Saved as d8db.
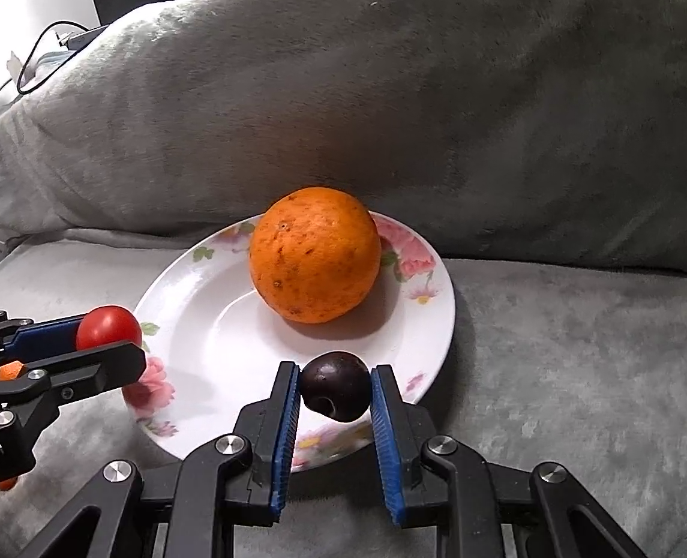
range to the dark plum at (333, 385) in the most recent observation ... 112 millimetres
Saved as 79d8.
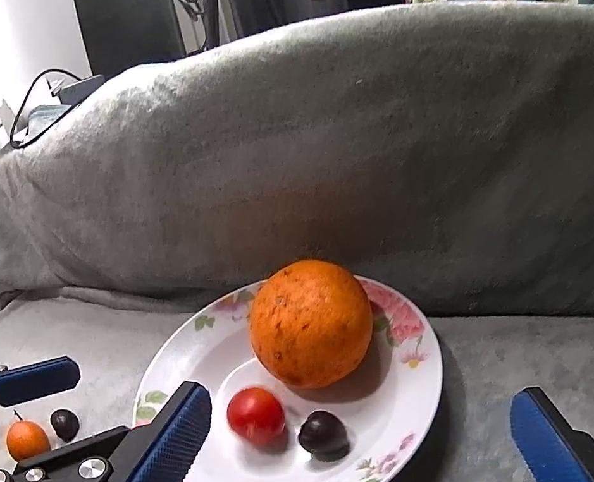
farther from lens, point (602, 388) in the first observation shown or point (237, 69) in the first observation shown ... point (237, 69) in the first observation shown
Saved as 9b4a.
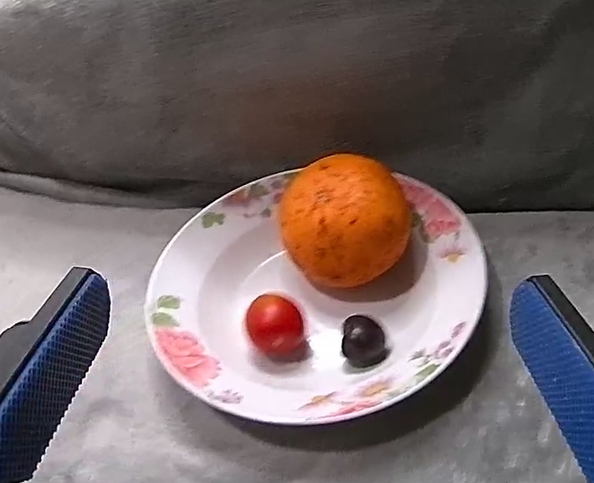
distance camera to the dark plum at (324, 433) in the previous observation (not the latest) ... 171 millimetres
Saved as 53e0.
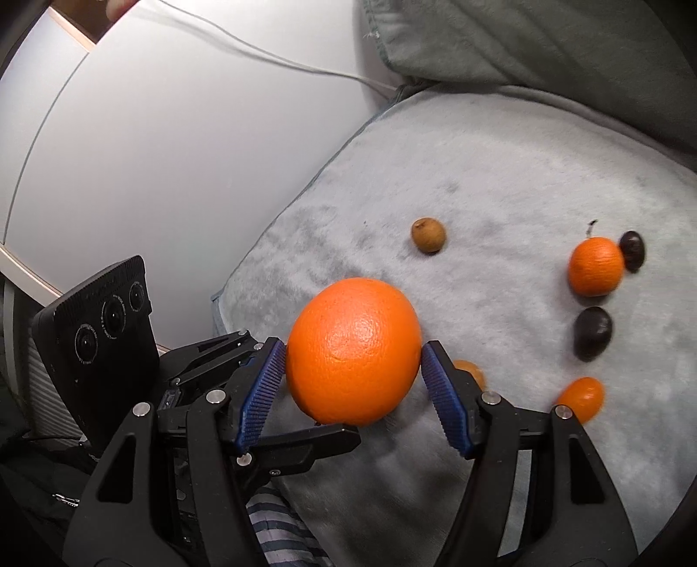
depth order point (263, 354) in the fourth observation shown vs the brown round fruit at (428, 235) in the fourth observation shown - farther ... the brown round fruit at (428, 235) in the fourth observation shown
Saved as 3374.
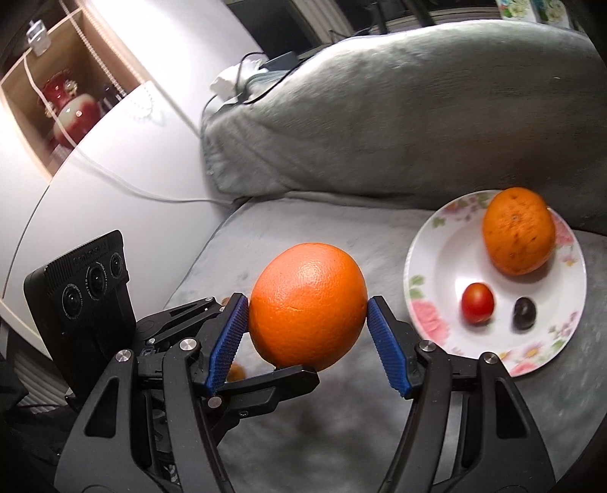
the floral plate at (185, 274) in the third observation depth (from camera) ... 296 millimetres
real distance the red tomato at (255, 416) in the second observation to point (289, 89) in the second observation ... 173 millimetres
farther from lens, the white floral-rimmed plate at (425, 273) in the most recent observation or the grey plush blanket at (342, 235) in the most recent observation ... the grey plush blanket
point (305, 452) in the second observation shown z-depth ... 183 millimetres
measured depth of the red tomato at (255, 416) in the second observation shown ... 184 millimetres
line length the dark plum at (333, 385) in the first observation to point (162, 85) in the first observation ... 207 millimetres
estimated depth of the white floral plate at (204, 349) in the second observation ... 252 millimetres
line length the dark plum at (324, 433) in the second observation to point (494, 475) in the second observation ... 86 millimetres
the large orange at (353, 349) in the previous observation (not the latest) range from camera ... 104 millimetres
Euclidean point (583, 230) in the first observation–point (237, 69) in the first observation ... 222 millimetres
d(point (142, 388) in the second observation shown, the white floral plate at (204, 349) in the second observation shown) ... 52 millimetres
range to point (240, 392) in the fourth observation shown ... 77 millimetres
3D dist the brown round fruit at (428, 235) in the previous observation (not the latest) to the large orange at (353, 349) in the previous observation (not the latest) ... 113 millimetres
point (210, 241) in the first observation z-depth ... 241 millimetres
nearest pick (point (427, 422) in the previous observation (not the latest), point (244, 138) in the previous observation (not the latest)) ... point (427, 422) in the previous observation (not the latest)
